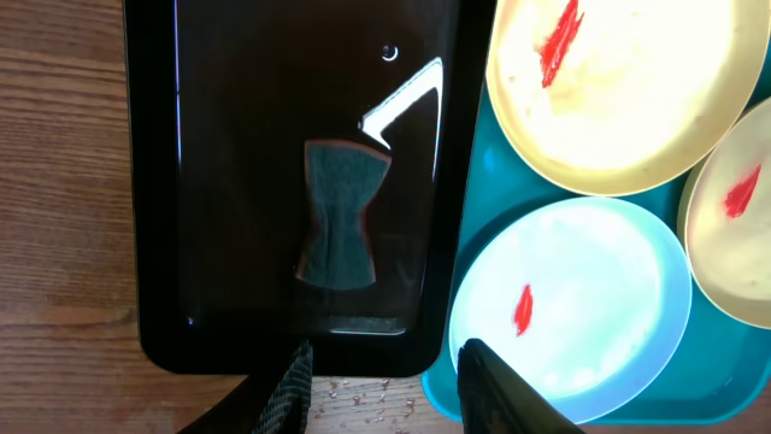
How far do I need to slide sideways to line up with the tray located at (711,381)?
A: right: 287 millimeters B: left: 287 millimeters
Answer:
A: right: 287 millimeters
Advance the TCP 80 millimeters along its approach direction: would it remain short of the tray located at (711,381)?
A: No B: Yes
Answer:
B: Yes
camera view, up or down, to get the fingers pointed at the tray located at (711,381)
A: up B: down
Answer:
B: down
